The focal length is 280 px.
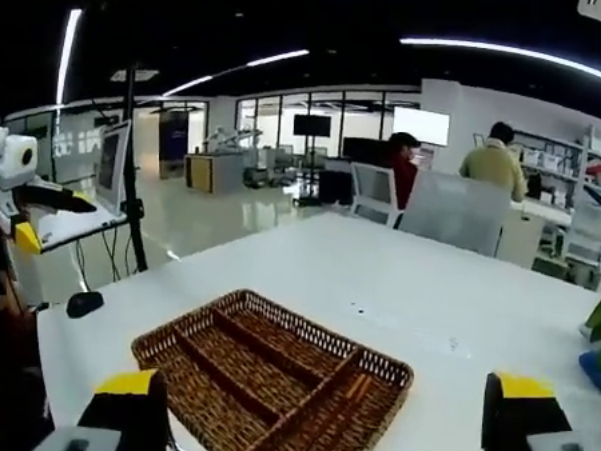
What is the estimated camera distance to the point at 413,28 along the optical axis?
2709mm

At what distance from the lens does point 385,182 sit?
7.043 feet

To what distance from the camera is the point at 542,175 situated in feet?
11.529

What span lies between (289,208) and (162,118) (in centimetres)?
388.7

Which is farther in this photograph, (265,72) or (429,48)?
(265,72)

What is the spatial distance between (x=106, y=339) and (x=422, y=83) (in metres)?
5.756

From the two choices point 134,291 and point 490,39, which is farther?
point 490,39

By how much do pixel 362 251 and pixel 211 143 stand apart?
216.77 inches

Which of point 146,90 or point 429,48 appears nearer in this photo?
point 429,48

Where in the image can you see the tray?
(273, 400)

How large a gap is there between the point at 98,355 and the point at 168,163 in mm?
6408

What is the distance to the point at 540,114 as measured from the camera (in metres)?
3.327

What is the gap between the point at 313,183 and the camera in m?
5.203

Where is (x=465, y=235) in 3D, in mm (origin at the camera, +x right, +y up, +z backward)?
(721, -31, -1086)

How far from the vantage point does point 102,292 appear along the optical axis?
55.4 cm

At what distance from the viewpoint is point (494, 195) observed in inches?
39.28

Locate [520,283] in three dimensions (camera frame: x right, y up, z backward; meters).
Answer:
(0.688, -0.167, -0.673)

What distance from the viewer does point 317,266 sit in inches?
30.02
